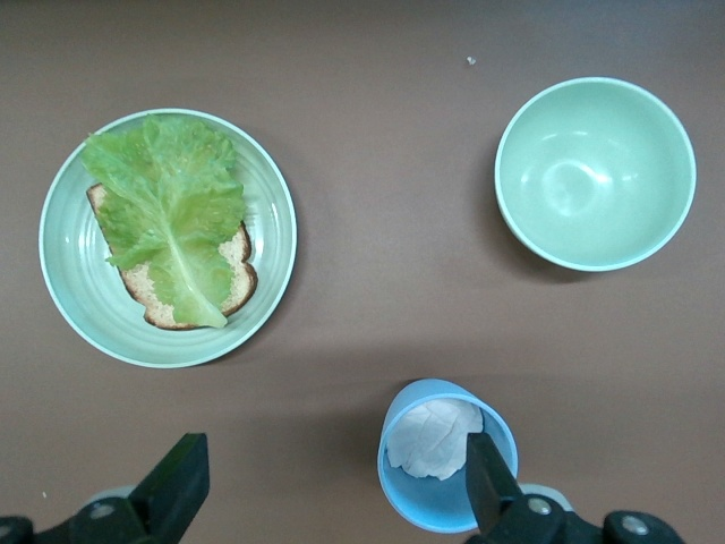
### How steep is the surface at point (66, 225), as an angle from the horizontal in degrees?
Approximately 20°

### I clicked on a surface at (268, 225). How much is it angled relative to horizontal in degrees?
Approximately 13°

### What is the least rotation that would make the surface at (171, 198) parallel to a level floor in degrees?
Approximately 6°

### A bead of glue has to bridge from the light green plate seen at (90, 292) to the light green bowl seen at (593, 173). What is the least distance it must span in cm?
Approximately 15 cm

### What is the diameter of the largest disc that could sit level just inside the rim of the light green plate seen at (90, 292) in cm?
Approximately 19 cm

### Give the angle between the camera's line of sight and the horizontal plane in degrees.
Approximately 86°

